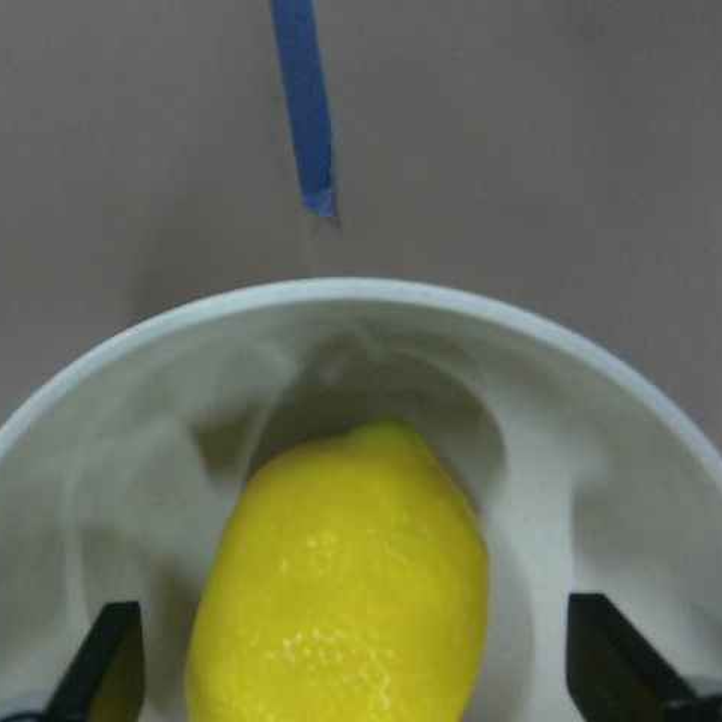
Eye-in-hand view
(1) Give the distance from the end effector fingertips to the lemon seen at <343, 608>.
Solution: roughly 3.7cm
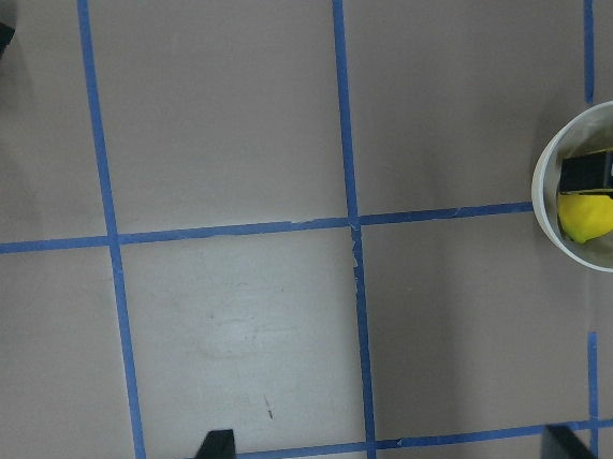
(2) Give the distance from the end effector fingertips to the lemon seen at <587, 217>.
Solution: roughly 36.9cm
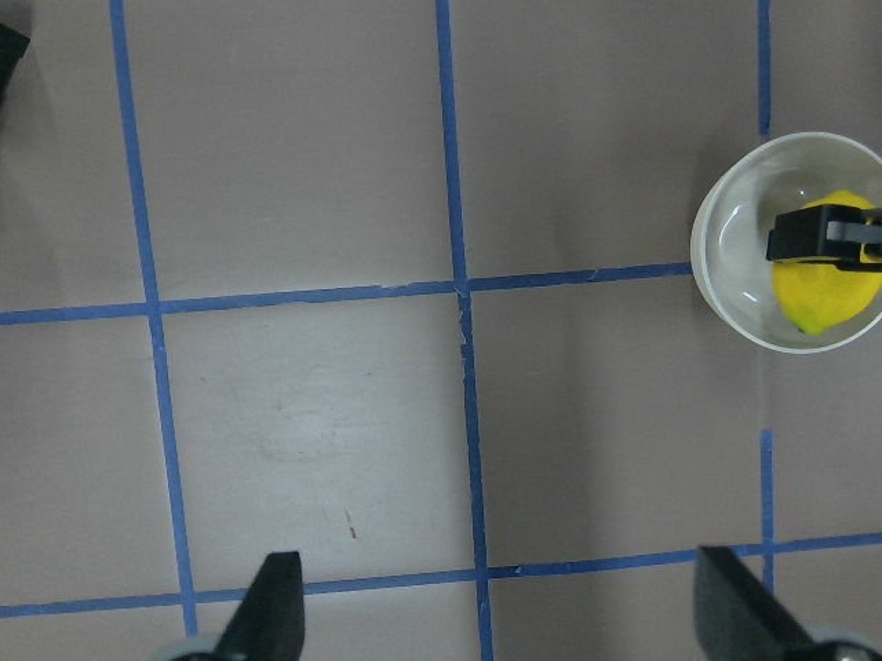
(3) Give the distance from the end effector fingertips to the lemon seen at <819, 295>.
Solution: roughly 37.5cm
